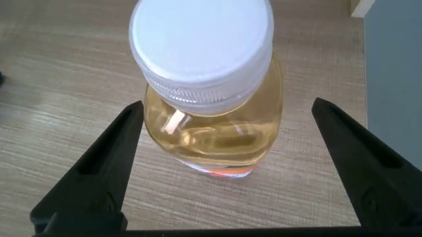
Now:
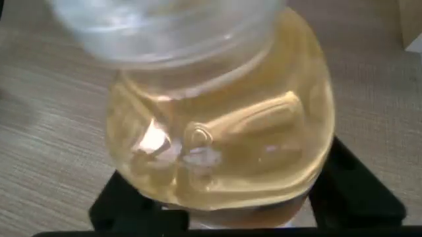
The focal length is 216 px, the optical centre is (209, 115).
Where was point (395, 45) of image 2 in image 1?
[344, 12]
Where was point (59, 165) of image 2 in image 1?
[68, 133]
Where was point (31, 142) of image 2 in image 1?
[43, 117]
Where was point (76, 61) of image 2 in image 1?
[71, 47]
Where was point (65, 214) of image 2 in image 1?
hidden
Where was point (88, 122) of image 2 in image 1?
[88, 97]
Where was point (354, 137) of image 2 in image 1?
[304, 91]
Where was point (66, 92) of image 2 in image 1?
[65, 74]
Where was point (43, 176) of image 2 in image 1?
[57, 142]
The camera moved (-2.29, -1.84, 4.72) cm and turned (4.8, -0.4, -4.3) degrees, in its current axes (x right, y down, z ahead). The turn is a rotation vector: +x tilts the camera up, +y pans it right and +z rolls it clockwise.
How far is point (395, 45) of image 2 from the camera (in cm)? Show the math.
Match in image 1: (344, 12)
Lens distortion: small
Without the rotation = (344, 12) rotated by (-4.8, 0.4, 4.3) degrees = (348, 43)
Disparity in x = 348 − 395 = -47 px
Pixels from centre = 348 − 209 = 139 px
Depth = (focal length × move right − pixels from centre × move ahead) ÷ disparity = (216 × (-2.29) − 139 × 4.72) ÷ (-47) = (-494.64 − 656.08) ÷ (-47) = -1150.72 ÷ (-47) = 24.5 cm
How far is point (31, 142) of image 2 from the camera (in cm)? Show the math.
Match in image 1: (43, 117)
Lens distortion: small
Without the rotation = (43, 117) rotated by (-4.8, 0.4, 4.3) degrees = (45, 123)
Disparity in y = 123 − 142 = -19 px
Pixels from centre = 123 − 115 = 8 px
Depth = (focal length × move down − pixels from centre × move ahead) ÷ disparity = (216 × (-1.84) − 8 × 4.72) ÷ (-19) = (-397.44 − 37.76) ÷ (-19) = -435.2 ÷ (-19) = 22.9 cm
